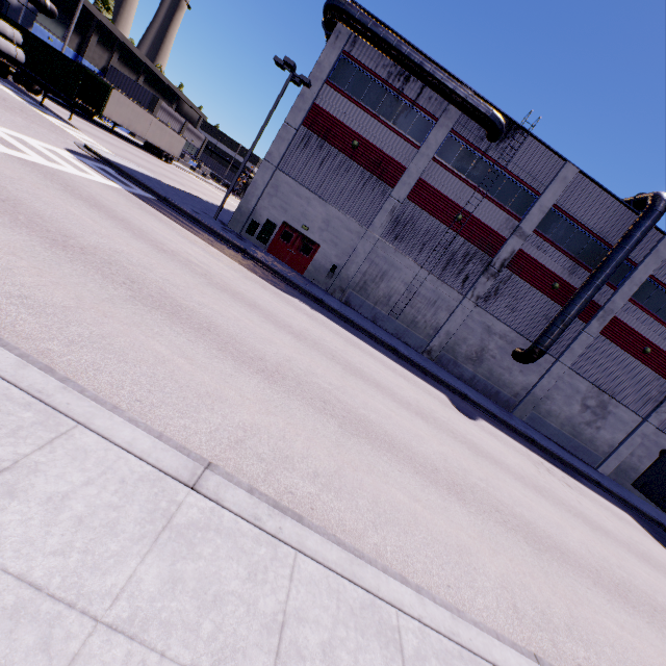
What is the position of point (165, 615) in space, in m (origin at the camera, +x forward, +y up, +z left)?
(2.34, -1.99, 1.17)

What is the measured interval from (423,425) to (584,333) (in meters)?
19.0

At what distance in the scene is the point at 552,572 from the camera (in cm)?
692

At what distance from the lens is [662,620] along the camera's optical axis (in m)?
8.12

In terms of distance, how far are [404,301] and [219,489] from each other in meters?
20.8

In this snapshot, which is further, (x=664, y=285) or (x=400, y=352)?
(x=664, y=285)

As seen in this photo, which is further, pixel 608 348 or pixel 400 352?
pixel 608 348

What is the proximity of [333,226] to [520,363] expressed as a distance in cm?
1625

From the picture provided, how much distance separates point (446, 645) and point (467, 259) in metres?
21.9

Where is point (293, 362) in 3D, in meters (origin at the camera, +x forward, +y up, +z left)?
(8.70, -0.77, 1.02)

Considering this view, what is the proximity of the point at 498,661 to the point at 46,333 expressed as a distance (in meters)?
6.75

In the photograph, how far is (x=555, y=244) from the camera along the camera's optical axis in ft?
71.3

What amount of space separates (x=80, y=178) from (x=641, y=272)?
30.8m

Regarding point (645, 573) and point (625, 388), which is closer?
point (645, 573)

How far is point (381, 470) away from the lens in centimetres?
645

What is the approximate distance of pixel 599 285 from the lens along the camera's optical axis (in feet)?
66.8

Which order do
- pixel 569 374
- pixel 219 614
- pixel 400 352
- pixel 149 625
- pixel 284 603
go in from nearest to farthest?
pixel 149 625, pixel 219 614, pixel 284 603, pixel 400 352, pixel 569 374

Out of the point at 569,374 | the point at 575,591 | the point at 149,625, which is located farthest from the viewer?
the point at 569,374

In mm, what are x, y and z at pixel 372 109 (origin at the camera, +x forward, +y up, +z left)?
(20688, 13867, -2424)

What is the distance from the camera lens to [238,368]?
6664 millimetres

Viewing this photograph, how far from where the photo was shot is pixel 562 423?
2438 centimetres

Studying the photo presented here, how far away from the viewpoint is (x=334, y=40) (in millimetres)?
19703

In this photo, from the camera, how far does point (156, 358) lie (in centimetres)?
536
